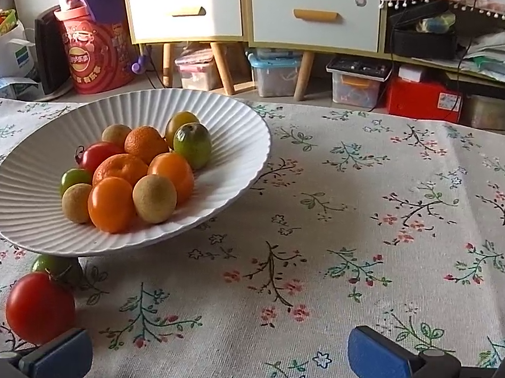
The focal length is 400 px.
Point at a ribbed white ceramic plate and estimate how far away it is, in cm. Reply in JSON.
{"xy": [23, 196], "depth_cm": 26.9}
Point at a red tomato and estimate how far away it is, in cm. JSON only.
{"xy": [41, 307], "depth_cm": 18.8}
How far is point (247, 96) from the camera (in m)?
1.230
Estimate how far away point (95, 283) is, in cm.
24.1
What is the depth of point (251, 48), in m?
1.193
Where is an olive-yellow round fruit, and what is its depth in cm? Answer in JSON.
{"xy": [153, 194], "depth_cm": 22.1}
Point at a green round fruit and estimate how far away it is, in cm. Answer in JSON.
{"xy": [191, 141], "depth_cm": 26.7}
